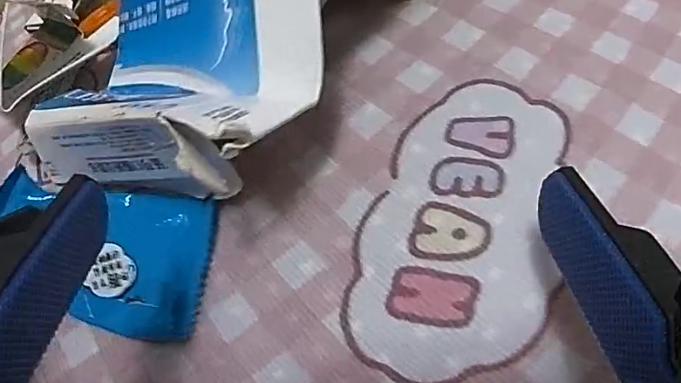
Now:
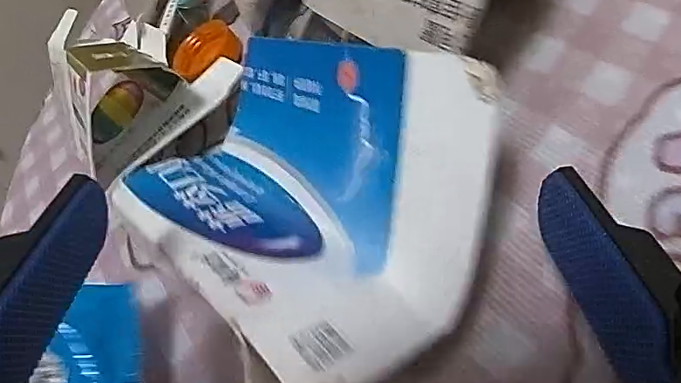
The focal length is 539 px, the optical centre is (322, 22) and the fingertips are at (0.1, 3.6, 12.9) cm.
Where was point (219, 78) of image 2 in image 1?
[109, 31]
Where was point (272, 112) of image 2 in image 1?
[147, 36]
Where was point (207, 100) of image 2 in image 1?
[97, 46]
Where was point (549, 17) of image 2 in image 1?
[387, 24]
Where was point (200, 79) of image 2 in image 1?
[95, 33]
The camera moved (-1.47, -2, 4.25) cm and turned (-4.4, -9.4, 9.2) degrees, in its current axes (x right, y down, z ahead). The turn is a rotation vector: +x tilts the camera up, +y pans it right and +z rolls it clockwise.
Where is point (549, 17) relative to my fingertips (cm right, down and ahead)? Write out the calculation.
Match in image 1: (387, 24)
Lens distortion: too large to triangulate
Depth by eye ~ 15.9 cm
Right of the camera ~ 7.1 cm
Down from the camera ~ -0.2 cm
Offset = (right, down, depth) - fingertips = (7.1, -0.2, 15.9) - (0.1, 3.6, 12.9) = (7.0, -3.8, 3.0) cm
Is that point where the fingertips would close? no
